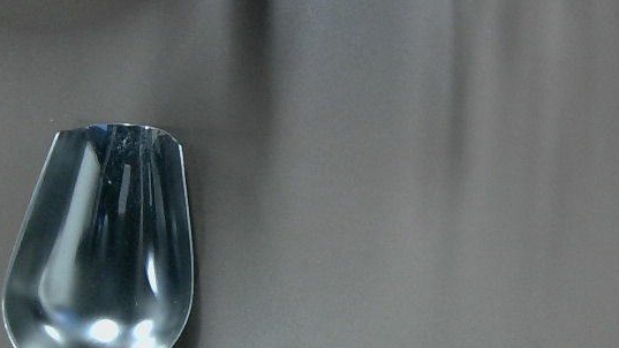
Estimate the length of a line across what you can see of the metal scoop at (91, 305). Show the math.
True size ≈ 9.3 cm
Edge pixels: (6, 275), (180, 337)
Size in pixels = sqrt((180 - 6)^2 + (337 - 275)^2) = 185 px
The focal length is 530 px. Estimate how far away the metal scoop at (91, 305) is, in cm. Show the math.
Depth = focal length * true size / size in pixels = 530 * 9.3 / 185 = 26.6 cm
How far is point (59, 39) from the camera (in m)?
0.31
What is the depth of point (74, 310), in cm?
28.0
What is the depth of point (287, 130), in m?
0.33
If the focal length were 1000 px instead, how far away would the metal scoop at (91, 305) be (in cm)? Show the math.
Depth = focal length * true size / size in pixels = 1000 * 9.3 / 185 = 50.3 cm
